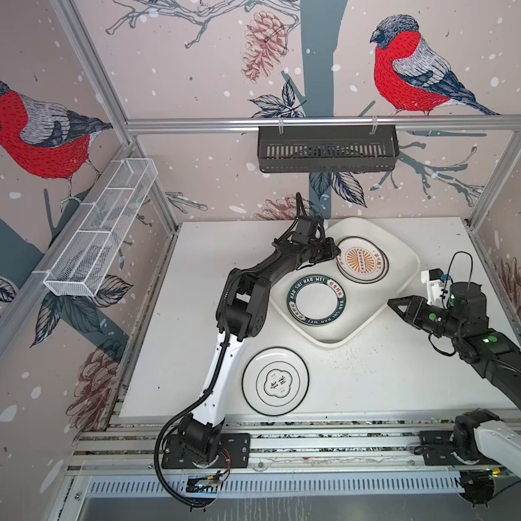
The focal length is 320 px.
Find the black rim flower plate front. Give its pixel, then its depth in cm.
(275, 381), 84.9 cm
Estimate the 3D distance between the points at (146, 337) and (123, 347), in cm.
9.5
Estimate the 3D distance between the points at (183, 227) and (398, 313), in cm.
89.8
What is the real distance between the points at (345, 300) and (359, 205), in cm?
42.5
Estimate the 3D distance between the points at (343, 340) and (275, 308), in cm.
20.9
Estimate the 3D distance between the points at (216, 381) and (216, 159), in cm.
72.6
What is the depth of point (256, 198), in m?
1.196
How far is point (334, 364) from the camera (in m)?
0.886
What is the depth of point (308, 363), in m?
0.890
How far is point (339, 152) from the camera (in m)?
1.070
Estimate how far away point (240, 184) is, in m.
1.149
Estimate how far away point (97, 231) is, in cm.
78.8
